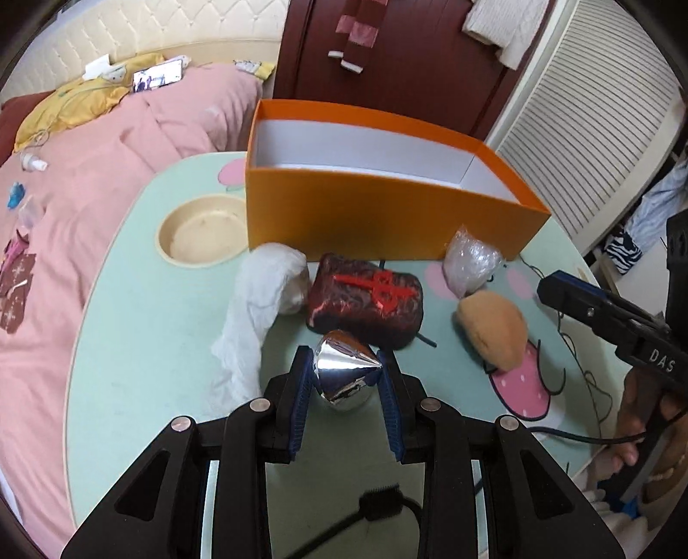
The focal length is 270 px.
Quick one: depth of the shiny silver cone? Approx. 0.100 m.
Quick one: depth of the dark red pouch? Approx. 0.124 m.
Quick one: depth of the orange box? Approx. 0.142 m.
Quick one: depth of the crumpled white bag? Approx. 0.107 m.
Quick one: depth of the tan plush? Approx. 0.136 m.
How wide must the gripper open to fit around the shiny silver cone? Approx. 0.030 m.
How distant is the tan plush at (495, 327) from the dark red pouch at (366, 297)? Approx. 0.082 m.
